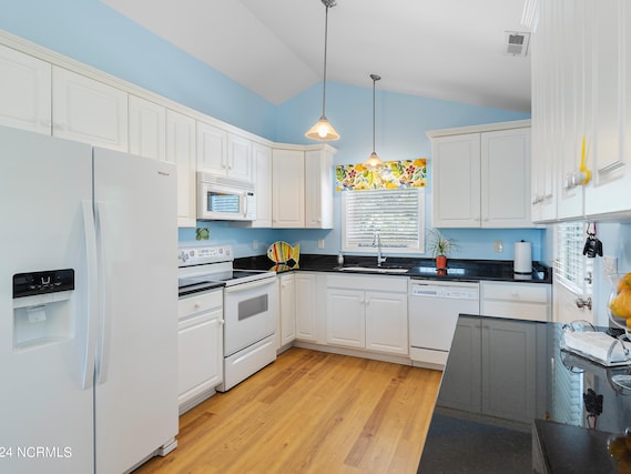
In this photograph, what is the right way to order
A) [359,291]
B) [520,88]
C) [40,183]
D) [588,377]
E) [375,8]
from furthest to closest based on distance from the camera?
[359,291]
[520,88]
[375,8]
[40,183]
[588,377]

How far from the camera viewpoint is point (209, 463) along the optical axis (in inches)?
78.6

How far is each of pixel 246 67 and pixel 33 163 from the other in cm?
264

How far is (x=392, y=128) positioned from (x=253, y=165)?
1.62 m

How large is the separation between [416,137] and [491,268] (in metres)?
1.61

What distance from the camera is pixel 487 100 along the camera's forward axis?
3247 millimetres

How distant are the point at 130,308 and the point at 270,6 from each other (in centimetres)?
246

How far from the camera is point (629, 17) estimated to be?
0.53 meters

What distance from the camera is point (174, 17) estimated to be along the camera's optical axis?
2.79m

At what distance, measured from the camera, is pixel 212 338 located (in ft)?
8.77

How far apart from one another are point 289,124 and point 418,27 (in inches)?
94.9

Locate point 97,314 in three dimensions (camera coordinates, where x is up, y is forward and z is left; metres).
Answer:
(-0.36, 1.65, 1.02)

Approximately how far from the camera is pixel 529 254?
3098 millimetres

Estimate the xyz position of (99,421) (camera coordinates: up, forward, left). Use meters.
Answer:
(-0.90, 1.71, 1.05)

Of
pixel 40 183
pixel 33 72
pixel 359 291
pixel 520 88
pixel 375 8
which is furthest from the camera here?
pixel 359 291

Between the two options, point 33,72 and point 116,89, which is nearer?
point 33,72

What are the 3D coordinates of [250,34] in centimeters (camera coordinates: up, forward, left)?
(186, 321, 60)

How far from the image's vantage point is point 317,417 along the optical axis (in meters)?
2.45

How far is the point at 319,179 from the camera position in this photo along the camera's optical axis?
3.95 metres

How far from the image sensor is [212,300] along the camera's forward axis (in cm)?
267

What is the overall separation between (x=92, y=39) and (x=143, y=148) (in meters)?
0.84

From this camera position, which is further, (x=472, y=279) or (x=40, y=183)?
(x=472, y=279)

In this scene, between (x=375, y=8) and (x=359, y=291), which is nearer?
(x=375, y=8)
